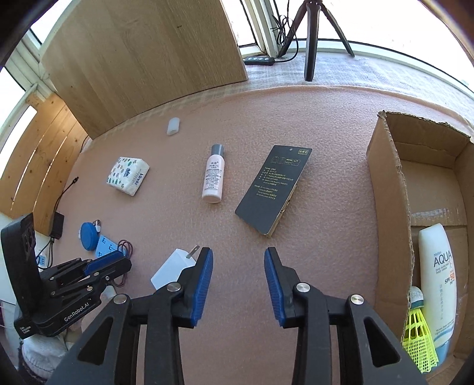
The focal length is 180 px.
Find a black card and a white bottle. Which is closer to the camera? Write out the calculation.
Black card: at (274, 189), depth ≈ 16.9 cm
White bottle: at (214, 175), depth ≈ 19.0 cm
Compare the depths: 16.9 < 19.0
Closer: black card
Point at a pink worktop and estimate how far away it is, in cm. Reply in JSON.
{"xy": [326, 124], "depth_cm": 19.3}
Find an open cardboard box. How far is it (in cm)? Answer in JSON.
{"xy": [385, 184], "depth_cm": 11.3}
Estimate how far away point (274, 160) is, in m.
0.190
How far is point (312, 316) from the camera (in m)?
0.058
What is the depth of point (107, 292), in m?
0.195
